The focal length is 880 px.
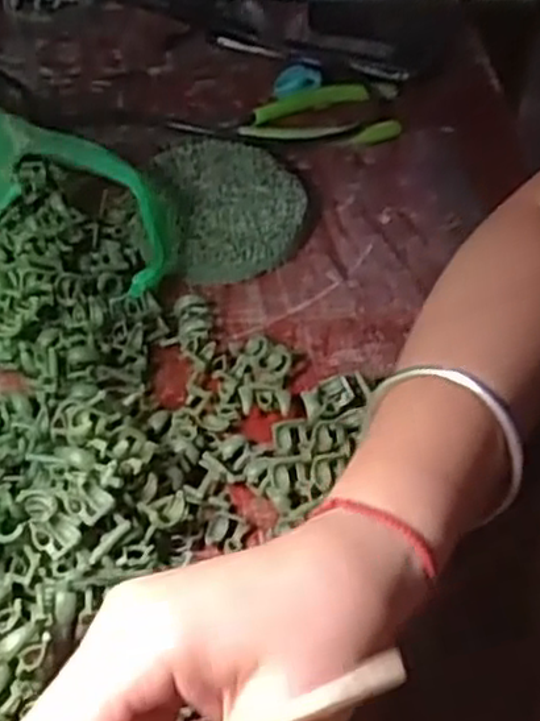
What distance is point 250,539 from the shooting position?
1.266ft

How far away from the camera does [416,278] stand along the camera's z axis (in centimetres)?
50.5

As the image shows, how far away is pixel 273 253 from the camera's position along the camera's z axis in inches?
19.60

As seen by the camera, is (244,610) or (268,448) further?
(268,448)

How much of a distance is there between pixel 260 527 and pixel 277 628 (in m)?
0.153

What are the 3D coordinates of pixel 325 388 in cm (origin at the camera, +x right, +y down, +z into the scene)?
(2.6, 1.4, 42.3)

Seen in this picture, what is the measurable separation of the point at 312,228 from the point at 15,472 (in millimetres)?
231

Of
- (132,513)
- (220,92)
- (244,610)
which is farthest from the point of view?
(220,92)

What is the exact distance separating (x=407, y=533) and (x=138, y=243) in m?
0.276

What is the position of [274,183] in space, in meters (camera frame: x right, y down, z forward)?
(0.002, -0.101, 0.523)

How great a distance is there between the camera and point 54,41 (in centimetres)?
66.6

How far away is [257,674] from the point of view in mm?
235

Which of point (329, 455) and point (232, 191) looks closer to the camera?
point (329, 455)

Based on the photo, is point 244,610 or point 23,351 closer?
point 244,610

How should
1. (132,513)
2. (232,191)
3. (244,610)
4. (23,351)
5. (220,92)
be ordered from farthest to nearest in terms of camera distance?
1. (220,92)
2. (232,191)
3. (23,351)
4. (132,513)
5. (244,610)

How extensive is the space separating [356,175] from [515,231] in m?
0.193

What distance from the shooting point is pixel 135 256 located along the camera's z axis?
19.67 inches

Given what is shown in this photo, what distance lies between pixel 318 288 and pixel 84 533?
0.719 ft

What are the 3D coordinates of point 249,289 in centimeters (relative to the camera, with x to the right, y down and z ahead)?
(-1.2, -3.8, 49.3)

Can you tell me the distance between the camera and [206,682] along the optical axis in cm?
23.4

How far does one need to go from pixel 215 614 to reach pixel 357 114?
0.446 metres

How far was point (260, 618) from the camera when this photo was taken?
0.236 meters

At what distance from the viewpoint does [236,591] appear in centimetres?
24.2
